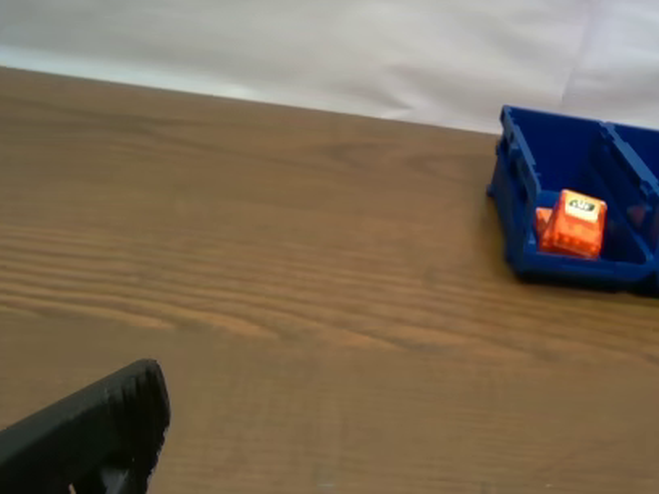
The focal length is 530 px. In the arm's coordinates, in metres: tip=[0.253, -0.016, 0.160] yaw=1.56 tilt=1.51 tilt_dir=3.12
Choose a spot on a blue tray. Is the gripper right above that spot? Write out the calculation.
Blue tray: pixel (517, 212)
Where the gripper would land: below the picture
Offset right in the picture ~ 0.088 m
Offset up in the picture ~ 0.285 m
Picture right, in the arm's axes = (cos(yaw), sin(yaw)) = (cos(1.56), sin(1.56)) = (0.011, 1.000)
Picture up, in the arm's axes = (-sin(yaw), cos(yaw)) = (-1.000, 0.011)
Move = offset right * picture right + offset up * picture up = 0.088 * (0.011, 1.000) + 0.285 * (-1.000, 0.011) = (-0.284, 0.091) m
New position = tip + move = (0.253, -0.016) + (-0.284, 0.091) = (-0.031, 0.075) m
Length of the move = sqrt((-0.284)**2 + 0.091**2) = 0.298 m
Lined up (within 0.02 m)? 0.298 >= 0.02, so no
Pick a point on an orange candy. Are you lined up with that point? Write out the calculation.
Orange candy: pixel (574, 223)
Where the gripper would land: below the picture
Offset right in the picture ~ 0.129 m
Offset up in the picture ~ 0.274 m
Picture right, in the arm's axes = (cos(yaw), sin(yaw)) = (cos(1.56), sin(1.56)) = (0.011, 1.000)
Picture up, in the arm's axes = (-sin(yaw), cos(yaw)) = (-1.000, 0.011)
Move = offset right * picture right + offset up * picture up = 0.129 * (0.011, 1.000) + 0.274 * (-1.000, 0.011) = (-0.273, 0.132) m
New position = tip + move = (0.253, -0.016) + (-0.273, 0.132) = (-0.020, 0.116) m
Length of the move = sqrt((-0.273)**2 + 0.132**2) = 0.303 m
Lined up (within 0.02 m)? 0.303 >= 0.02, so no
